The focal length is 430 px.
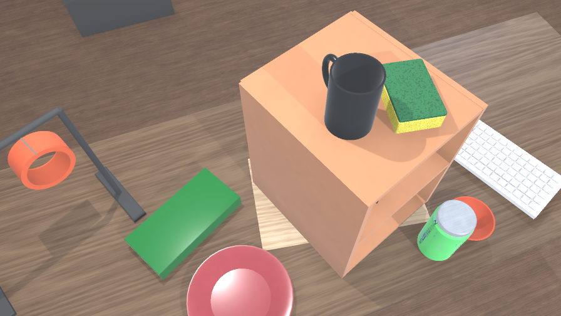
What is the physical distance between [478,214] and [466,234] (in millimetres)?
187

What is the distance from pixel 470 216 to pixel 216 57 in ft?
5.136

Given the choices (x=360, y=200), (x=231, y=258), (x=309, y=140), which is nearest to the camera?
(x=360, y=200)

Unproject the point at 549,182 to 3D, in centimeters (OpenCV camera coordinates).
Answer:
(58.6, 5.4, 93.8)

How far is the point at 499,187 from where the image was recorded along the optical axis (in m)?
0.938

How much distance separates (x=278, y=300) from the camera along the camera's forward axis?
32.41 inches

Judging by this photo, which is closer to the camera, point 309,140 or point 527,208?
point 309,140

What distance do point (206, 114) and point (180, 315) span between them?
47.9 cm

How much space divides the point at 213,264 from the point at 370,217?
33.1 centimetres

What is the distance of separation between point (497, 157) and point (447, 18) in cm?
144.3

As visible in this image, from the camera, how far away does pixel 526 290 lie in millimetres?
1472

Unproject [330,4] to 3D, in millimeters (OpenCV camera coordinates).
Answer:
(260, -801, 2252)

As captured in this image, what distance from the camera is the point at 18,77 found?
2019 mm

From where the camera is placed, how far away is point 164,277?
0.856 metres

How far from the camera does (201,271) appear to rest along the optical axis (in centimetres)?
84.9

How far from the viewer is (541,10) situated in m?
2.201

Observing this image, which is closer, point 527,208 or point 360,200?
point 360,200

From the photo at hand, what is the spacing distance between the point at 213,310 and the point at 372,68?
0.539 metres

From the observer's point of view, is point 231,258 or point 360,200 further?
point 231,258

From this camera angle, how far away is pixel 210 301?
0.830 meters

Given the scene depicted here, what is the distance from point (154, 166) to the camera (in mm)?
995

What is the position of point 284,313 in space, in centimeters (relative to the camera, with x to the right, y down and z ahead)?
(0.8, 29.0, 80.6)

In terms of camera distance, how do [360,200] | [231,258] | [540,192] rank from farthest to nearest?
[540,192], [231,258], [360,200]
